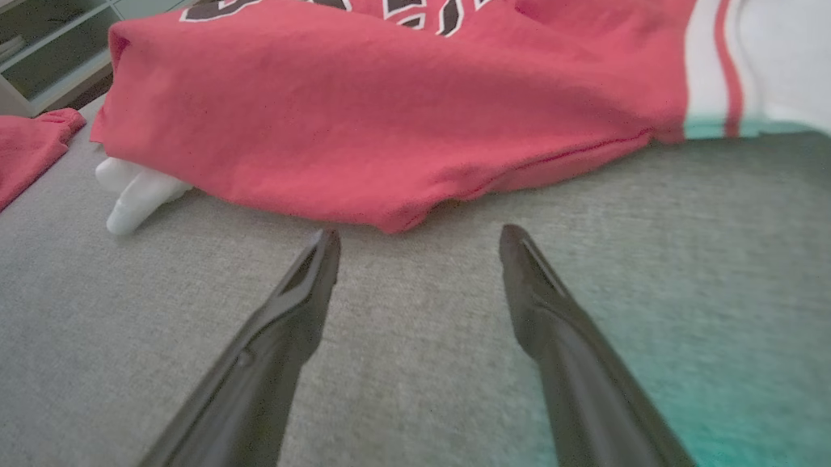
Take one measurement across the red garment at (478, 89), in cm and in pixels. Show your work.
Real size ≈ 23.9 cm
Opposite edges: (104, 144), (684, 59)
Apparent size = √((684 − 104)² + (144 − 59)²) = 586 px
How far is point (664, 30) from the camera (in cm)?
15.2
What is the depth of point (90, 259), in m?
0.19
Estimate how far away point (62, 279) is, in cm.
18.8
